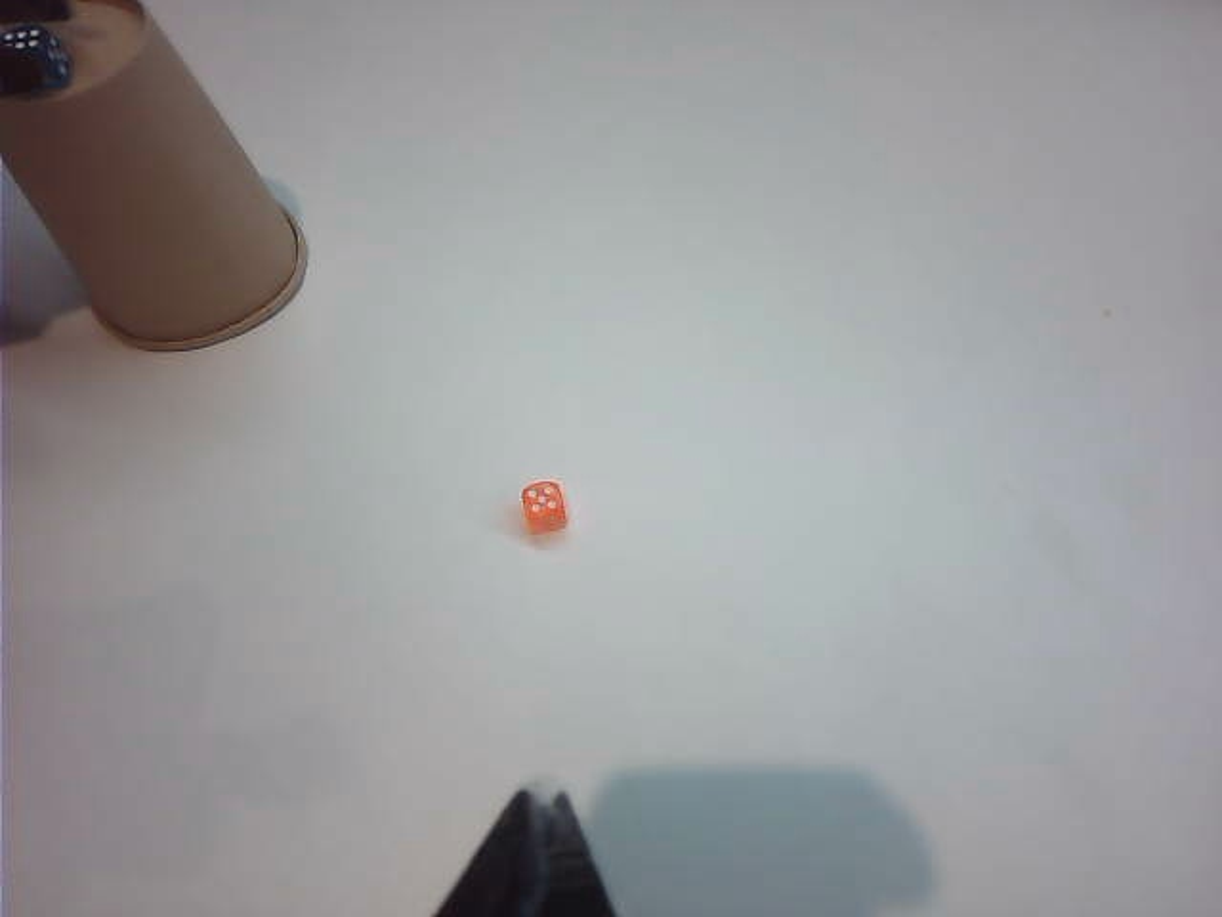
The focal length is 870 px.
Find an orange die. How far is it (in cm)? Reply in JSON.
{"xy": [545, 514], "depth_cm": 26.0}
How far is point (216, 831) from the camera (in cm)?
22.9
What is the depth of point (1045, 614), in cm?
25.6
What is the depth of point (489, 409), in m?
0.29
